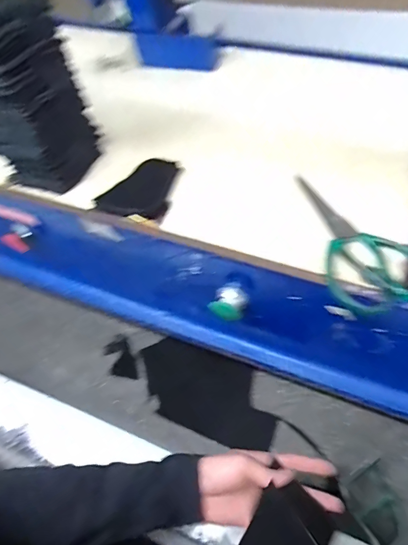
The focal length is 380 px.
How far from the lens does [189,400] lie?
0.65 metres

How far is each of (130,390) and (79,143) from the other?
0.40 meters

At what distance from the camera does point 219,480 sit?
0.40 meters

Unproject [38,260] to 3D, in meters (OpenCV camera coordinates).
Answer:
(-0.264, -0.016, 0.636)

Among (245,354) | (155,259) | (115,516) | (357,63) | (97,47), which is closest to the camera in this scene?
(115,516)

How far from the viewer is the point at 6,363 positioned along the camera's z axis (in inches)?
28.52

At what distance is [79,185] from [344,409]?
0.52 meters

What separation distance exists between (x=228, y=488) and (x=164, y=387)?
284 millimetres

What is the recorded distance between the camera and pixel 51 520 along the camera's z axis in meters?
0.38

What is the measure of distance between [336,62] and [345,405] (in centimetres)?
55.3

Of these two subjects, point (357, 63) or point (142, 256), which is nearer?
point (142, 256)

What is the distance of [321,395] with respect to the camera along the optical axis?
2.009ft

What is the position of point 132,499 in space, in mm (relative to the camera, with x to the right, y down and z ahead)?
(-76, 246, 400)

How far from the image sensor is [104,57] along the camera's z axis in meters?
0.69

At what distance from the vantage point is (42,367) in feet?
2.32

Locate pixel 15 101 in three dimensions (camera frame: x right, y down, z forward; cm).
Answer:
(-18.9, -17.0, 41.3)

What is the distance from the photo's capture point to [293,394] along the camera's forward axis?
621 mm

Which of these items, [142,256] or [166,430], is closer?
[142,256]

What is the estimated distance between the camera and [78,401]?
66.6cm

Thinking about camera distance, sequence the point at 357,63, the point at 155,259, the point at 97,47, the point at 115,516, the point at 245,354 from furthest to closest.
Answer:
the point at 97,47 > the point at 357,63 > the point at 245,354 > the point at 155,259 > the point at 115,516

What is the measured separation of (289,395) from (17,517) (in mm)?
415

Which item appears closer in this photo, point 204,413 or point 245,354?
point 245,354

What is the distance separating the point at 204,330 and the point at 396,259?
0.926 ft
